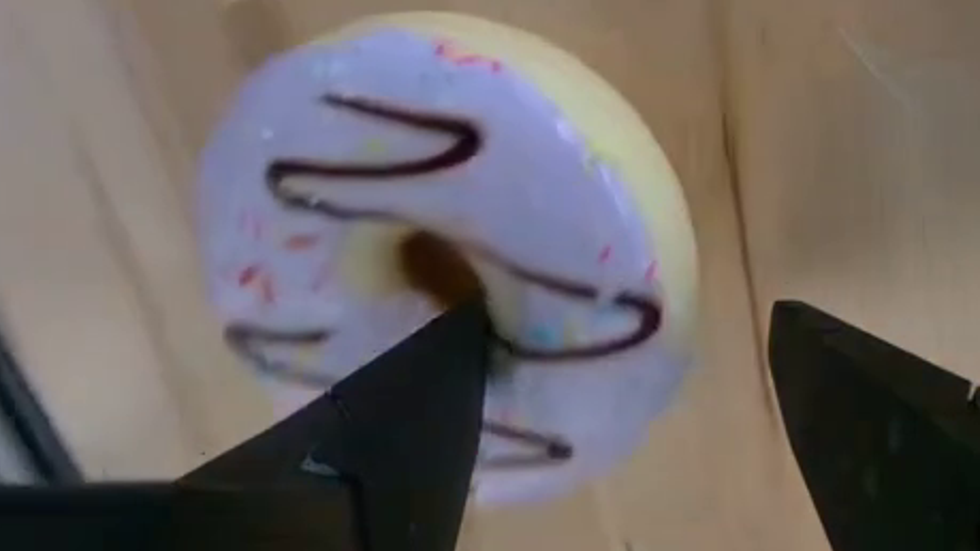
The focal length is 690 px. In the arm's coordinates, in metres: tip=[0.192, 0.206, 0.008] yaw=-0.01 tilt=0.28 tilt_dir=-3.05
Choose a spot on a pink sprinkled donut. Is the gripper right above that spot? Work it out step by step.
Pink sprinkled donut: pixel (443, 244)
Going straight down, the gripper lands at: (644, 338)
Error right in the image ≈ -0.029 m
Error up in the image ≈ 0.017 m
Image right, in the arm's axes = (cos(yaw), sin(yaw)) = (cos(-0.01), sin(-0.01)) = (1.000, -0.010)
Image up, in the arm's axes = (-sin(yaw), cos(yaw)) = (0.010, 1.000)
Move = error right × image right + error up × image up = -0.029 × (1.000, -0.010) + 0.017 × (0.010, 1.000) = (-0.029, 0.017) m
Target = tip + move = (0.192, 0.206) + (-0.029, 0.017) = (0.163, 0.223) m
Length of the move = √((-0.029)² + 0.017²) = 0.034 m
Lined up (within 0.02 m)? 0.034 ≥ 0.02, so no
